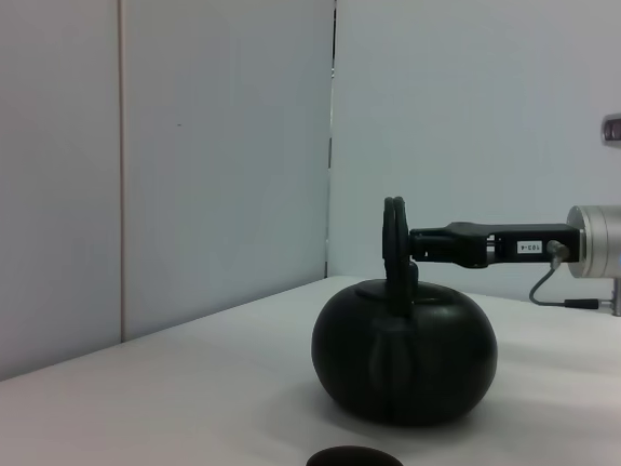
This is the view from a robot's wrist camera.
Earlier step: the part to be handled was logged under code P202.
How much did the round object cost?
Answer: I can't tell its price from the photo.
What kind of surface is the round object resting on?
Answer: It is resting on a plain white surface.
Give the depth of the spot at pixel [507, 125] relative to the camera. In cm, please. No need to be exact. Number only.
Answer: 84
Which is at less depth: the spot at pixel [228, 27] or the point near [405, 346]?
Answer: point near [405, 346]
how far away is the spot at pixel [588, 263] from the camera in this shot
In cm, please. No need to be exact. Number only.
Answer: 47
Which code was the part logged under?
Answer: P202
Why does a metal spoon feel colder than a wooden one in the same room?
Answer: Metal conducts heat away from your hand faster than wood does.
Depth check: is the point near [393, 233] in front of the spot at pixel [256, 75] from the camera's point of view?
Answer: yep
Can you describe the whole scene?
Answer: A round, dark object sits on a white surface, with a black gripper attached to a silvery robot arm reaching in from the right. Pale panels stand behind it, and part of another dark, rounded object shows at the bottom edge.
